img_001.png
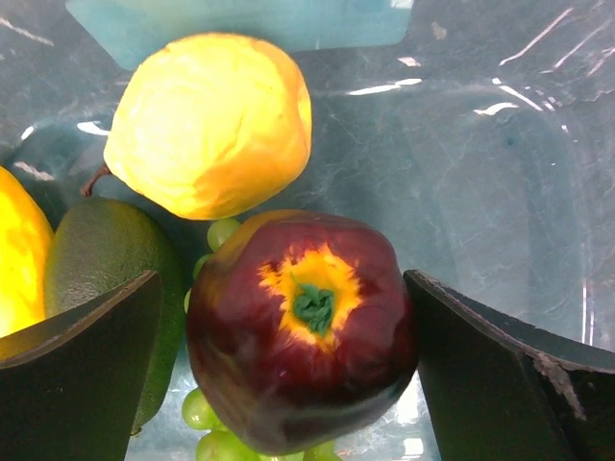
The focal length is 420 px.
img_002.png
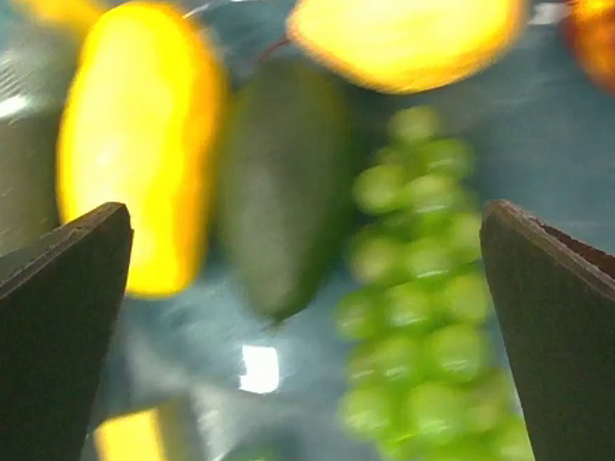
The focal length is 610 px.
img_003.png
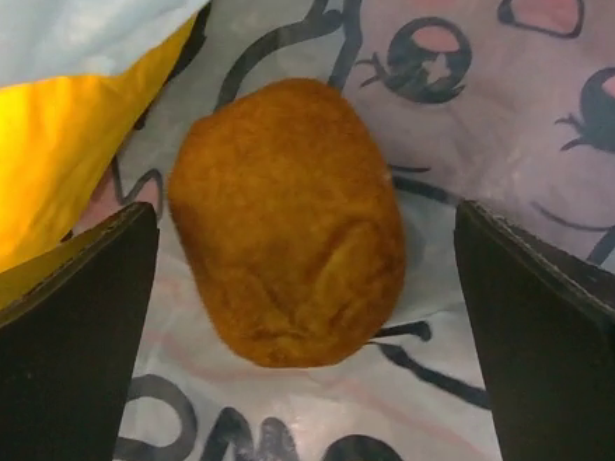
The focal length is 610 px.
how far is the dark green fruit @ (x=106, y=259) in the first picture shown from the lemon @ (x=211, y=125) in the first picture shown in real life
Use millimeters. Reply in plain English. approx 68 millimeters
